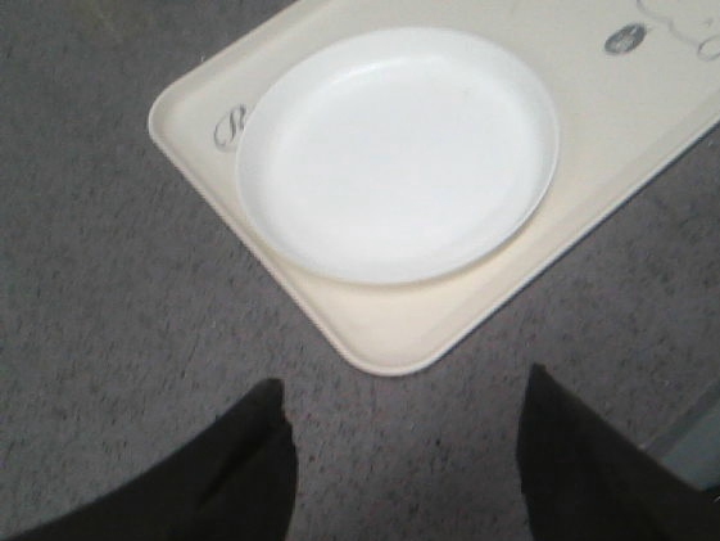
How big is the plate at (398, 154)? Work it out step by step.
True size ≈ 18.2 cm
Opposite edges: (238, 156), (556, 156)
Size in pixels = 556 - 238 = 318 px
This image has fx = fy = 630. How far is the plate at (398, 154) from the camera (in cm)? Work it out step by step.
Distance = focal length × true size / size in pixels = 630 × 18.2 / 318 = 36.1 cm
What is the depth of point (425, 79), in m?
0.392
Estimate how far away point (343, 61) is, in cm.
39.8
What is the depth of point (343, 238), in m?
0.348
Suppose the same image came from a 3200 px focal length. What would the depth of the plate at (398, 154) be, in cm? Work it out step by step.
Distance = focal length × true size / size in pixels = 3200 × 18.2 / 318 = 183.1 cm
